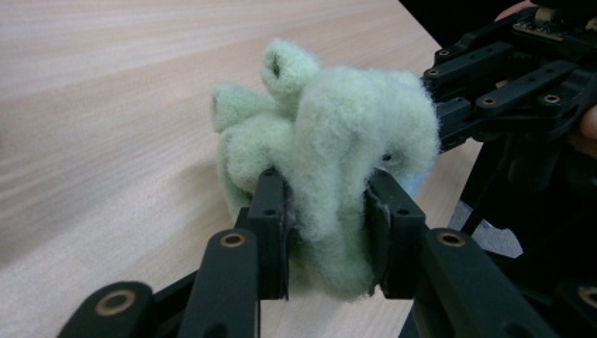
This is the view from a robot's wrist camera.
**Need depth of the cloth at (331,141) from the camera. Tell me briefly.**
Close to 7.8 centimetres.

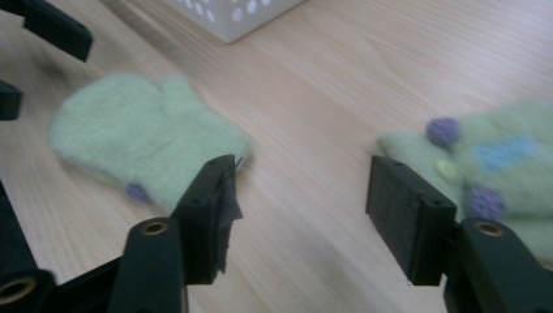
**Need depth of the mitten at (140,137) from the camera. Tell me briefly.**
Close to 15.4 centimetres.

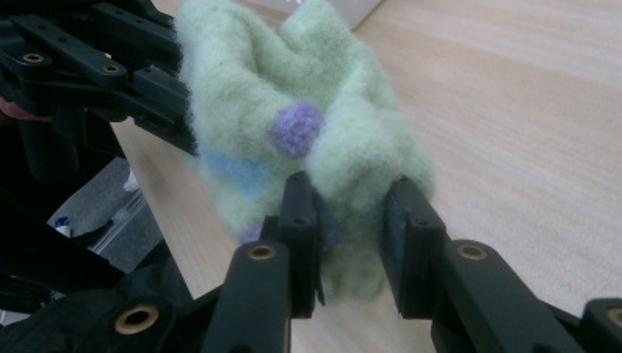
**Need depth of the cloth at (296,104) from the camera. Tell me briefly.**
Close to 10.5 centimetres.

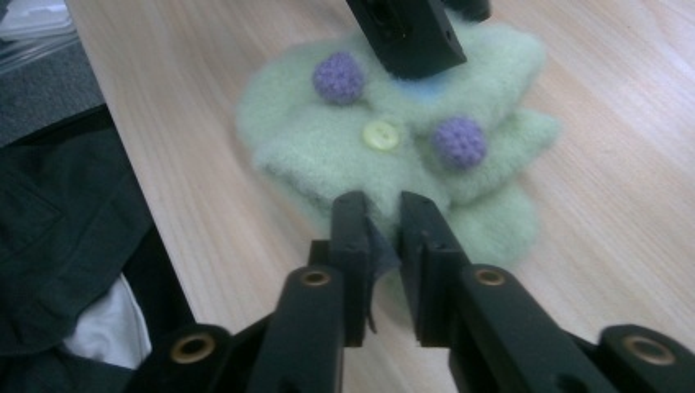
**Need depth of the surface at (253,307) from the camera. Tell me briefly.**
Close to 12.7 centimetres.

